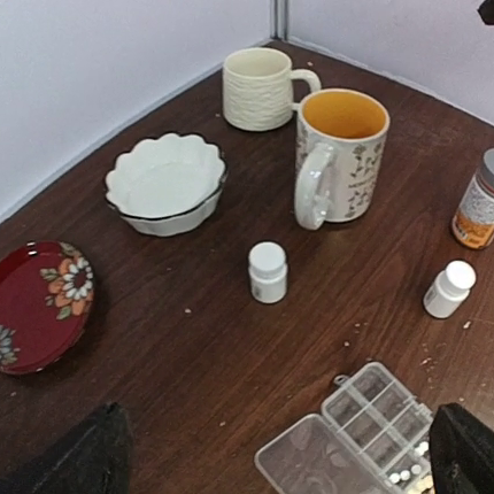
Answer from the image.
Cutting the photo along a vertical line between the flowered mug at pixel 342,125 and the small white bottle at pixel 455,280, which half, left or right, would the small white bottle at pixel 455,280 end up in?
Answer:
right
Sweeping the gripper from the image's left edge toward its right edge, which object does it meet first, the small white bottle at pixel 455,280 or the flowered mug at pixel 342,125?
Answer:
the flowered mug
